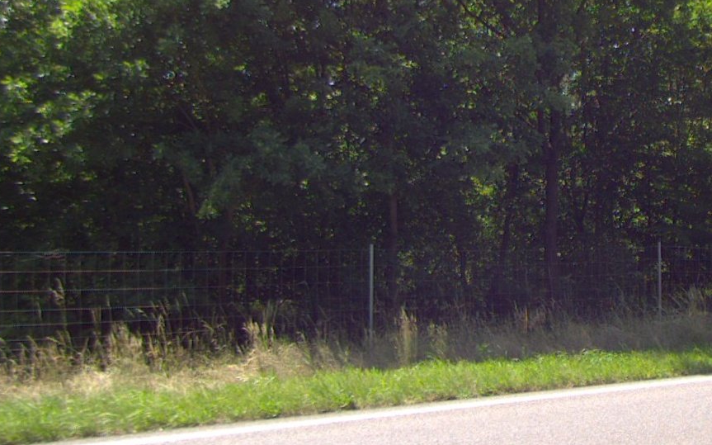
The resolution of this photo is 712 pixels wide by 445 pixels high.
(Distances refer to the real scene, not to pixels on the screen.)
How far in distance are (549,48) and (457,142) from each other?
2.34 meters

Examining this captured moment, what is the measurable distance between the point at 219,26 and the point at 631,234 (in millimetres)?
14277

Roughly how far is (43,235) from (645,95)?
49.0 ft

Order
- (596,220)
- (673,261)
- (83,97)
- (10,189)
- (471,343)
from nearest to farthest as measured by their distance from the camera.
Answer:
(471,343) → (83,97) → (10,189) → (673,261) → (596,220)

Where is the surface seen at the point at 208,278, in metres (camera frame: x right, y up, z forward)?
(-2.44, -0.91, 14.50)

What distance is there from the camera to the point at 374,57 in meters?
11.3

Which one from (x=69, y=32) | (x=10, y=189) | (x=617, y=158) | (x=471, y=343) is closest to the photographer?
(x=471, y=343)

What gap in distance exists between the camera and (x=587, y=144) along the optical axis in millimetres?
22215

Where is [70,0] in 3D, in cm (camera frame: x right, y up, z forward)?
(-349, 267, 1095)

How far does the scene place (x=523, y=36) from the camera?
39.9 ft

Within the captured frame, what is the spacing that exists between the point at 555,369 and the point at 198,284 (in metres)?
6.75

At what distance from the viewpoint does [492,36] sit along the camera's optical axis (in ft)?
41.5

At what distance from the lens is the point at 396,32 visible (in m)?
11.9

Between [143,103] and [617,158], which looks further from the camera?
[617,158]

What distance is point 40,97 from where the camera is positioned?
12.0 m

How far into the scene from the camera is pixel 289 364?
8891 mm

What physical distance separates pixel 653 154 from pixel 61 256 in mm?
14784

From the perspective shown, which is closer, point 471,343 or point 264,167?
point 471,343

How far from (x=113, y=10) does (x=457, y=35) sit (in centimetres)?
516

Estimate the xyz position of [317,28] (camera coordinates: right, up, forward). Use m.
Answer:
(-0.53, 2.77, 12.33)

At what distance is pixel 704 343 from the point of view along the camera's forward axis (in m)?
9.36

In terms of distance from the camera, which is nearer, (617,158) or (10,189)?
(10,189)

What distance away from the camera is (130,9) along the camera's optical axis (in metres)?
11.8
